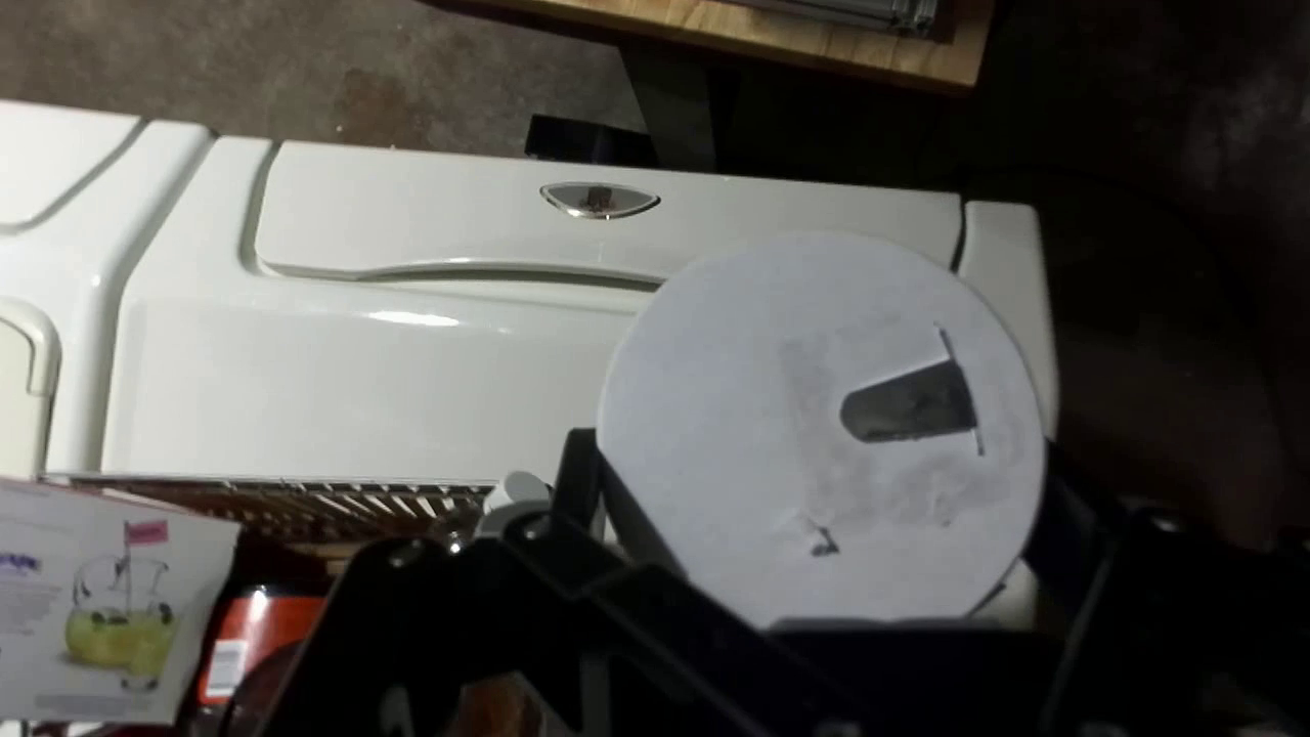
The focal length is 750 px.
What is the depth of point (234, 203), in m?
0.615
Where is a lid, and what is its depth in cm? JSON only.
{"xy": [738, 400], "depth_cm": 14.9}
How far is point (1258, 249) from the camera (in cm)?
133.4
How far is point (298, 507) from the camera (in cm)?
44.5
